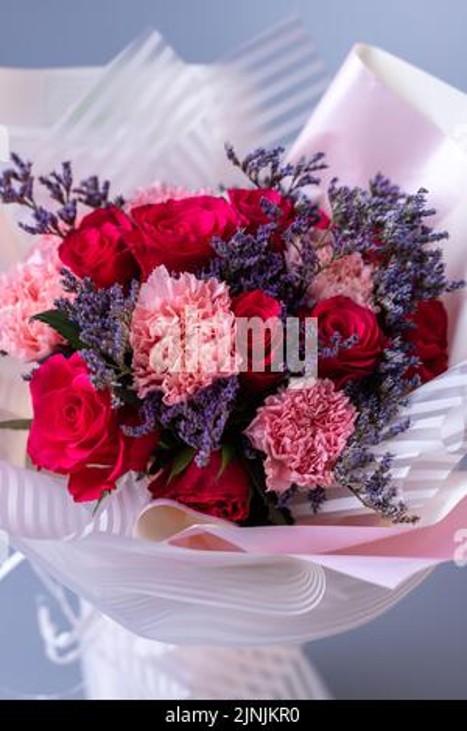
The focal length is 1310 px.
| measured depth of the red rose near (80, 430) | 27.1 inches |
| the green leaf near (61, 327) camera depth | 28.2 inches |
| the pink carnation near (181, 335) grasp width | 2.7 inches |
